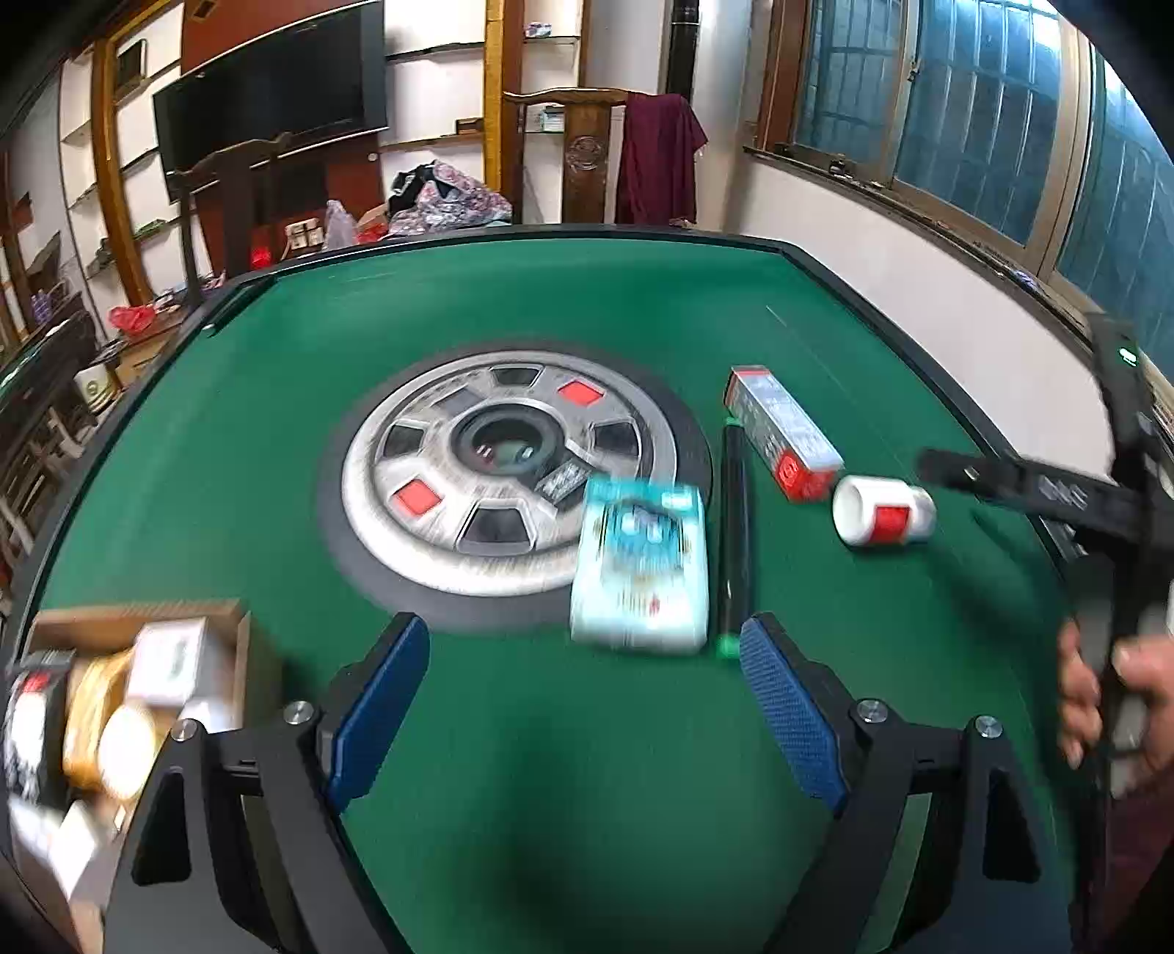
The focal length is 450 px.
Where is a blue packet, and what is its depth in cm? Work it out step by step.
Pixel: (640, 566)
Endpoints: (577, 557), (708, 573)
Span in the image = sqrt((708 - 577)^2 + (573 - 557)^2) = 132 px
True span: about 5.6 cm
Distance = focal length * true span / span in the image = 450 * 5.6 / 132 = 19.1 cm
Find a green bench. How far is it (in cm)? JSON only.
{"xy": [588, 771], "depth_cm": 14.4}
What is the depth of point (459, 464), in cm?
24.1
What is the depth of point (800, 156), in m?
1.267
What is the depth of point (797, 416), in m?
0.243
